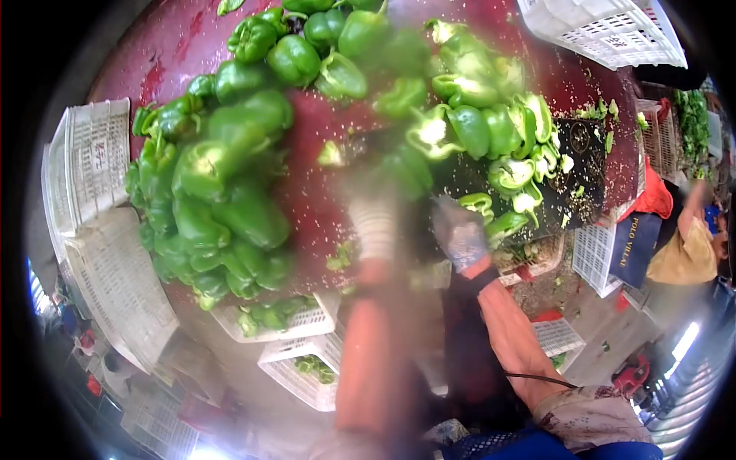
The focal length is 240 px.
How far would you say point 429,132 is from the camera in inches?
13.78

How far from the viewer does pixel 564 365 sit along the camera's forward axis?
3.650 feet

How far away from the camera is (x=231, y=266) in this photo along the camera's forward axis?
34.4 centimetres

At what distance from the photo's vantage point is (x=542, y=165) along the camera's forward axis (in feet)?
1.28

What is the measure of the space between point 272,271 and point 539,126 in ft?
1.97

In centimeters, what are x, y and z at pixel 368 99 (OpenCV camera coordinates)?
(-3.6, -25.0, 37.5)

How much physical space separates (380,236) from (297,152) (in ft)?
0.79

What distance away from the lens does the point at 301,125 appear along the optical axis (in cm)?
38.6

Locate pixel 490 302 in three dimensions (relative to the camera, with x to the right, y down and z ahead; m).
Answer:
(0.152, 0.096, 0.320)

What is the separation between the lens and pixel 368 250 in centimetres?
32.8

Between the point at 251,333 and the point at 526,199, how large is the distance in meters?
0.90

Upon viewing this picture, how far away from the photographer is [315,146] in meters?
0.40

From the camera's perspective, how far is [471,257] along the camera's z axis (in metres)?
0.34

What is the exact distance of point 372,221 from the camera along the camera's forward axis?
0.33m

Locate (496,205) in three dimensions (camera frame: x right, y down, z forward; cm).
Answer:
(23.0, -6.9, 46.5)
